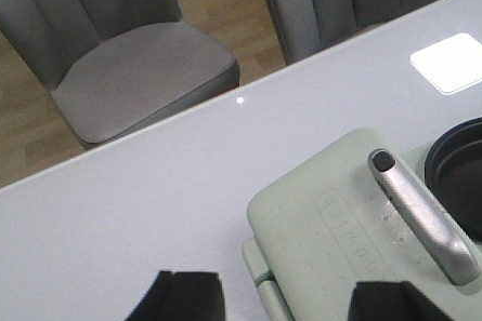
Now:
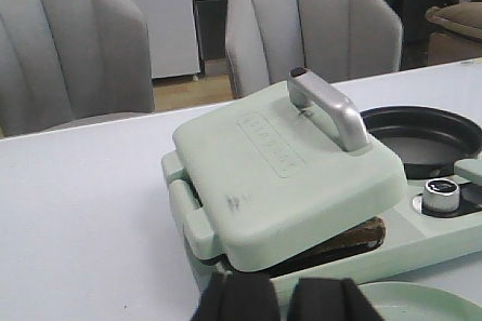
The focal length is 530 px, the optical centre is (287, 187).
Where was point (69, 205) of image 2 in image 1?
[151, 267]
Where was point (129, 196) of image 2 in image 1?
[206, 246]
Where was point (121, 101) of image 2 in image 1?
[146, 14]
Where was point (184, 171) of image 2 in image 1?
[271, 272]
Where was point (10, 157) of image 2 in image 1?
[73, 194]
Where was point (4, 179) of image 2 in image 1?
[77, 231]
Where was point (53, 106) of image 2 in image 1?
[78, 35]
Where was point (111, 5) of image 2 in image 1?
out of view
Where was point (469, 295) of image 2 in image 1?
out of view
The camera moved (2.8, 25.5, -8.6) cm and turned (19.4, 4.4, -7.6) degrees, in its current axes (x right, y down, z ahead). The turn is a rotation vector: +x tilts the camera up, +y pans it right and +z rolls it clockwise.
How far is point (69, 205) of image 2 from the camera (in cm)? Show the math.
Same point in image 1: (151, 267)
Lens distortion: small
Without the rotation = (151, 267) rotated by (-19.4, -4.4, 7.6) degrees = (64, 447)
Parallax in y = 447 − 205 = 242 px
Pixels from centre = 447 − 187 = 260 px
Depth = (focal length × move down − pixels from centre × move ahead) ÷ parallax = (530 × 25.5 − 260 × (-8.6)) ÷ 242 = (13515 − (-2236)) ÷ 242 = 15751 ÷ 242 = 65.1 cm
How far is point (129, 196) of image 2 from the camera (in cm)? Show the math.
Same point in image 1: (206, 246)
Lens distortion: small
Without the rotation = (206, 246) rotated by (-19.4, -4.4, 7.6) degrees = (132, 429)
Parallax in y = 429 − 196 = 233 px
Pixels from centre = 429 − 187 = 242 px
Depth = (focal length × move down − pixels from centre × move ahead) ÷ parallax = (530 × 25.5 − 242 × (-8.6)) ÷ 233 = (13515 − (-2081.2)) ÷ 233 = 15596.2 ÷ 233 = 66.9 cm
